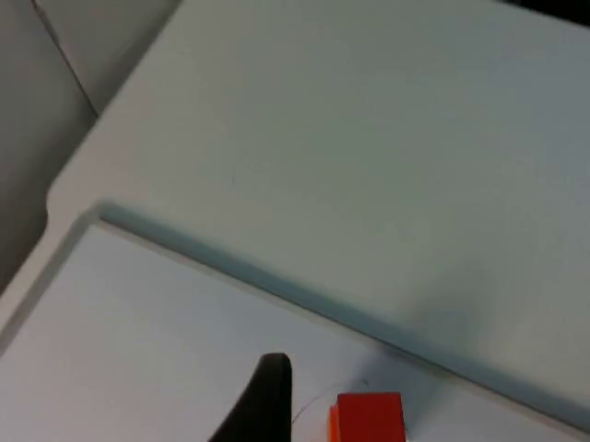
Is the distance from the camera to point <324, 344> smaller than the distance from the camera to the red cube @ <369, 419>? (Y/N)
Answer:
N
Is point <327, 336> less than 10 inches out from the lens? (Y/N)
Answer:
N
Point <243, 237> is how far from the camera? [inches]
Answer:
23.7 inches
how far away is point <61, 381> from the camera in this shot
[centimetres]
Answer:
54.9 centimetres
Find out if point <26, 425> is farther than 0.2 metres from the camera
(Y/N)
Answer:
Y
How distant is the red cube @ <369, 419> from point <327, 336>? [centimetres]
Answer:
13.5 centimetres
